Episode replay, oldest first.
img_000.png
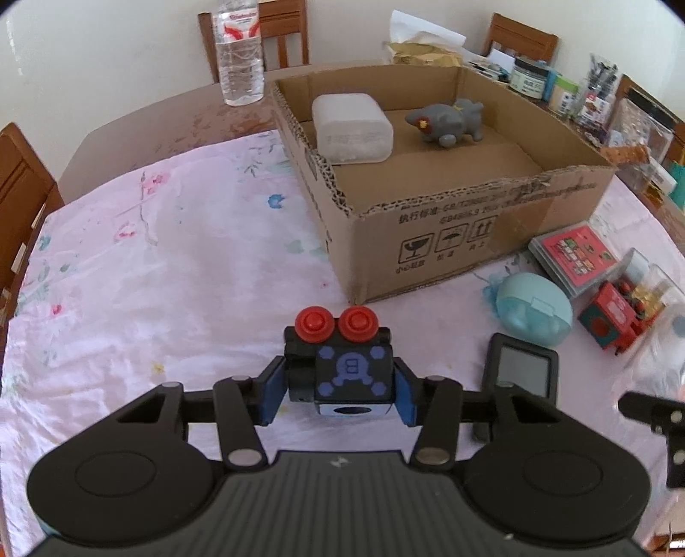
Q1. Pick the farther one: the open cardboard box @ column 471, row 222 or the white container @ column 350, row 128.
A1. the white container

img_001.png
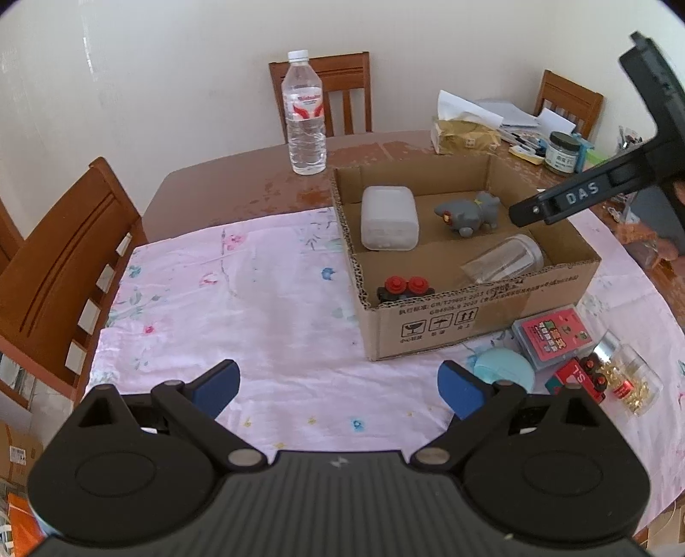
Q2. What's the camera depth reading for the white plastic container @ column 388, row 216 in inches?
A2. 12.9 inches

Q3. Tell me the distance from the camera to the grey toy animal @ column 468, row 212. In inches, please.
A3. 13.2 inches

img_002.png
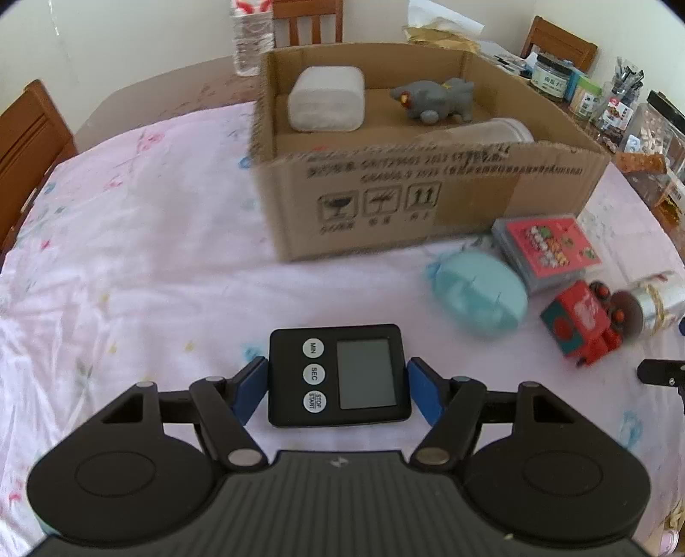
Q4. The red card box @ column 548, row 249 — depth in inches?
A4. 7.0 inches

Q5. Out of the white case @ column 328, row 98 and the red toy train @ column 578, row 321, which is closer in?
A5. the red toy train

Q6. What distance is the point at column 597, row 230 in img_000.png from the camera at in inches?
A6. 9.5 inches

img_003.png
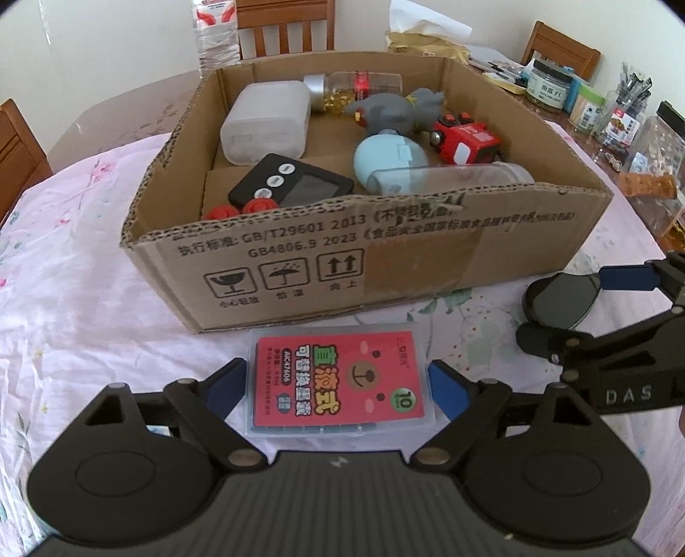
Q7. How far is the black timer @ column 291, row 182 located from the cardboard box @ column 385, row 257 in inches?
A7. 3.7 inches

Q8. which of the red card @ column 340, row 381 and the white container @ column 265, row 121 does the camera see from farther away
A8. the white container

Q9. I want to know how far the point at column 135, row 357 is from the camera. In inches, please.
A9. 6.0 inches

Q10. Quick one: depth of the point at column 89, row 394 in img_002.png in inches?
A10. 5.5 inches

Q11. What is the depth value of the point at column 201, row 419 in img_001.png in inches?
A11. 2.8 inches

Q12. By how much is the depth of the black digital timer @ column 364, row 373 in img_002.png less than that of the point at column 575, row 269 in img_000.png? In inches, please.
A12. 1.8 inches

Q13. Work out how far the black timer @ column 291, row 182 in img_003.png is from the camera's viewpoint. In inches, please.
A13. 7.7 inches

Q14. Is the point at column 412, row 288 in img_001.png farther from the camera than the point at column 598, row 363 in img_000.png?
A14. yes

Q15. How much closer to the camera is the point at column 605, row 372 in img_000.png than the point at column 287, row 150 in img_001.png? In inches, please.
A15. 18.1 inches

